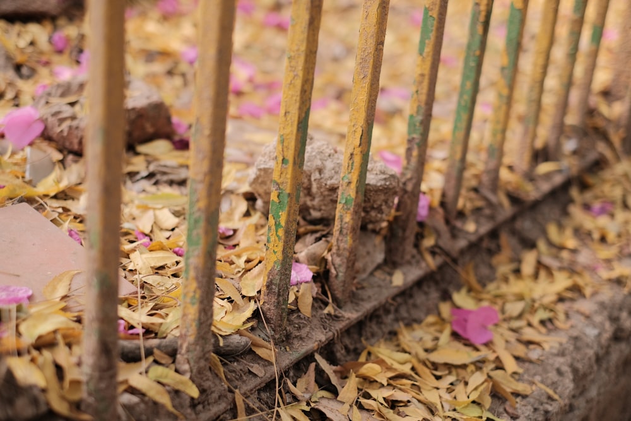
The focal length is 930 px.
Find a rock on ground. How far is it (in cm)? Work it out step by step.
Pixel: (328, 184)
Edges: (252, 171), (395, 197)
Size in pixels = √((395 − 252)² + (197 − 171)²) = 145 px
Real size ≈ 15.1 cm
Depth = focal length × real size / size in pixels = 930 × 15.1 / 145 = 96.8 cm
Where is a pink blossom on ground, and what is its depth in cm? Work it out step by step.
Pixel: (474, 323)
Edges: (451, 322), (498, 321)
Size in pixels = √((498 − 451)² + (322 − 321)²) = 47 px
Real size ≈ 5.3 cm
Depth = focal length × real size / size in pixels = 930 × 5.3 / 47 = 104.9 cm
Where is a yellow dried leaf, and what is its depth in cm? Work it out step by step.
Pixel: (44, 325)
Edges: (18, 329), (80, 324)
Size in pixels = √((80 − 18)² + (329 − 324)²) = 62 px
Real size ≈ 5.0 cm
Depth = focal length × real size / size in pixels = 930 × 5.0 / 62 = 75.0 cm
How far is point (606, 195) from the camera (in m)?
1.373
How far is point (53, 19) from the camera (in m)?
1.387
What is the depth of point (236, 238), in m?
0.978
